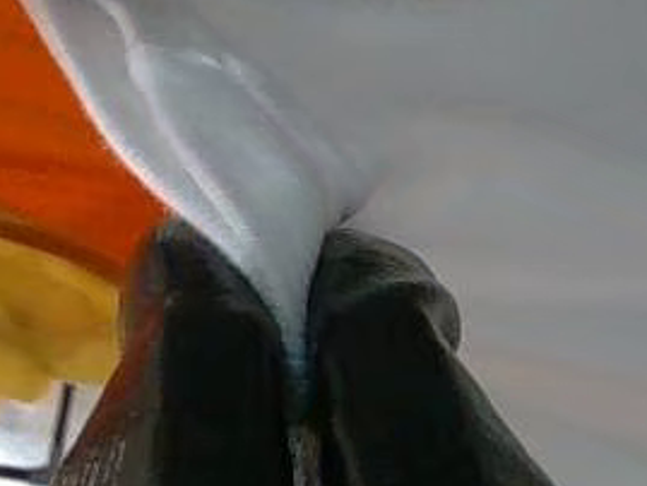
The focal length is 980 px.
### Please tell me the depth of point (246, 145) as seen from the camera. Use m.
Measured from the camera, point (246, 145) is 0.092 m away.

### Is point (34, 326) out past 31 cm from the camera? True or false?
true

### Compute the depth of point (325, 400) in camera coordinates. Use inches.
Point (325, 400) is at a depth of 2.8 in.

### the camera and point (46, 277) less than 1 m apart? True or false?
true

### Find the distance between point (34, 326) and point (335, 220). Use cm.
Straight-line distance, point (34, 326) to point (335, 220): 71.7 cm.

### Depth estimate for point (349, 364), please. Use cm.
The range from the camera to point (349, 364) is 7.2 cm.

